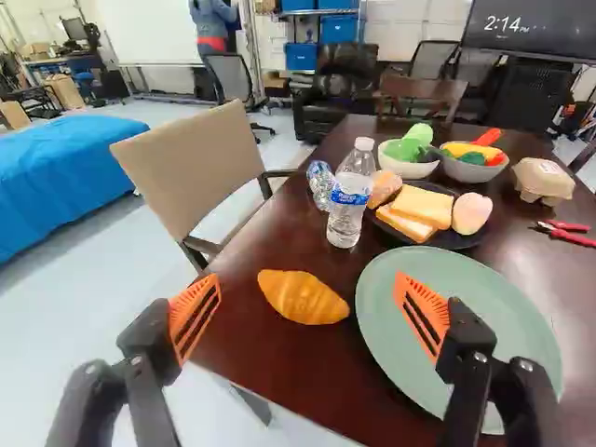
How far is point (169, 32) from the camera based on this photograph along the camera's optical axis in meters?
3.330

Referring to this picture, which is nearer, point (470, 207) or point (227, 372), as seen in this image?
point (227, 372)

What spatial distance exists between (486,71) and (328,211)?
3.406 metres

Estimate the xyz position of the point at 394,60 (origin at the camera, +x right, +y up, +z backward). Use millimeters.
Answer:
(1297, 2538, -3275)

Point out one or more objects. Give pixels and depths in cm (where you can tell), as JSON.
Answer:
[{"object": "empty green plate", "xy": [400, 340], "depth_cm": 29.3}, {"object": "egg carton", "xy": [545, 182], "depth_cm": 50.1}, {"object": "golden croissant", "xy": [303, 297], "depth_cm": 30.0}, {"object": "dark plate", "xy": [453, 239], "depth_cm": 43.3}, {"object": "water bottle", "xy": [350, 193]}, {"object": "beige chair", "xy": [191, 154], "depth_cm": 68.4}]

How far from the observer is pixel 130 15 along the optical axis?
10.945ft

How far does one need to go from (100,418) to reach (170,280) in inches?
53.87

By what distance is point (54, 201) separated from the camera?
128.7 cm

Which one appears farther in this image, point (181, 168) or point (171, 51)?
point (171, 51)

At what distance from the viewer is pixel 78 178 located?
1.348 metres

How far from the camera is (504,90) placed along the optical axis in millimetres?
2364

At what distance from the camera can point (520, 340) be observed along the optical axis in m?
0.288

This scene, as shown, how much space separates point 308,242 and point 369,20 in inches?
160.70

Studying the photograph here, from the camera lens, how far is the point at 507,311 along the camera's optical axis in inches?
12.57

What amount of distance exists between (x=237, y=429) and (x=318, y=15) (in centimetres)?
405.6

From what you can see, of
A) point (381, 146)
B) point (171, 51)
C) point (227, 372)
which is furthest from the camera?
point (171, 51)

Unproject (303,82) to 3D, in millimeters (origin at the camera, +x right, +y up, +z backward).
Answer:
(-49, 2133, -3186)

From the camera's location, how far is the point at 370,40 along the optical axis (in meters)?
3.217
